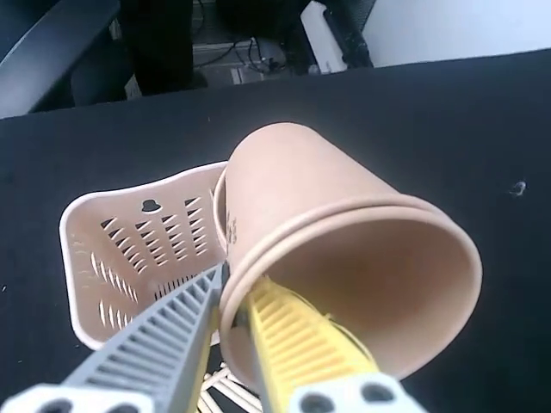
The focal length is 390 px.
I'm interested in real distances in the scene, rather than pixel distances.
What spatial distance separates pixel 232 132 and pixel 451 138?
25.0 centimetres

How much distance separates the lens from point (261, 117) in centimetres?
43.7

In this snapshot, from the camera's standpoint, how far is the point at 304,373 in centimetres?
8.5

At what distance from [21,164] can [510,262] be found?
49.3 centimetres

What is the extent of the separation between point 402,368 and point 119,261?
0.195 metres

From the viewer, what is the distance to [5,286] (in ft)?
1.101

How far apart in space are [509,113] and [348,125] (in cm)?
20.2

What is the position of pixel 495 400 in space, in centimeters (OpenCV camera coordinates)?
(18.8, 16.5, 33.1)

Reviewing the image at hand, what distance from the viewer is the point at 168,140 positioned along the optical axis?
1.356 feet

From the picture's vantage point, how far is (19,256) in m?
0.347

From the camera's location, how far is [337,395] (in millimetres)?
74

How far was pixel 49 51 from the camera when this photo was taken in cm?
47.4

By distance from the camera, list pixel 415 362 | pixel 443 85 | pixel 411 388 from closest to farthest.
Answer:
pixel 415 362 → pixel 411 388 → pixel 443 85

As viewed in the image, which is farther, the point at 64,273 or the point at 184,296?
the point at 64,273

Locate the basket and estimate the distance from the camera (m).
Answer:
[113, 249], 0.255 m

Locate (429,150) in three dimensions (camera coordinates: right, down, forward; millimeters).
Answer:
(172, -63, 436)

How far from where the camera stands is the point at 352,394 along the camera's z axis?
0.242 feet

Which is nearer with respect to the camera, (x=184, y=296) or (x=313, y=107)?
(x=184, y=296)
